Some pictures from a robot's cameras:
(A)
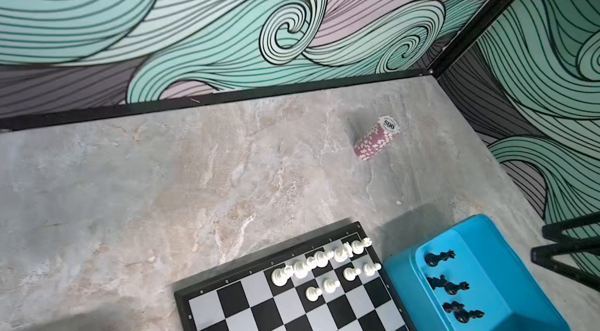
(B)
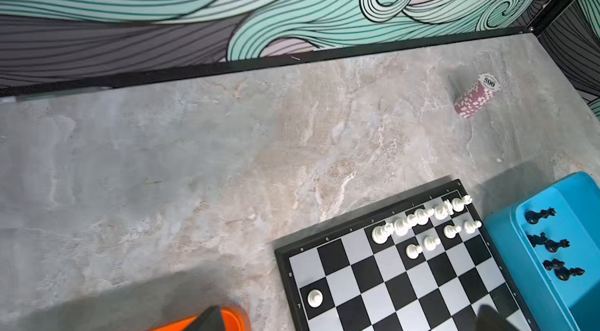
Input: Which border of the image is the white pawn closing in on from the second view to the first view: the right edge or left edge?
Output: left edge
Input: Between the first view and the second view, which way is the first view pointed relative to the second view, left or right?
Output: right
